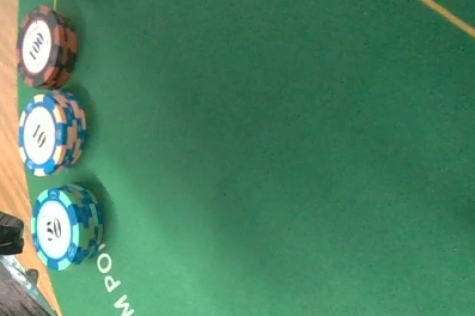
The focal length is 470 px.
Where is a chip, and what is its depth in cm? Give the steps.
Location: (46, 43)
Opposite edges: (47, 6), (47, 87)
Apparent size = 87 − 6 = 81 px
True size ≈ 3.9 cm
Depth = focal length × true size ÷ apparent size = 470 × 3.9 ÷ 81 = 22.6 cm
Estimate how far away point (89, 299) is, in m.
0.239
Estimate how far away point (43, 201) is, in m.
0.231
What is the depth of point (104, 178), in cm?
22.6
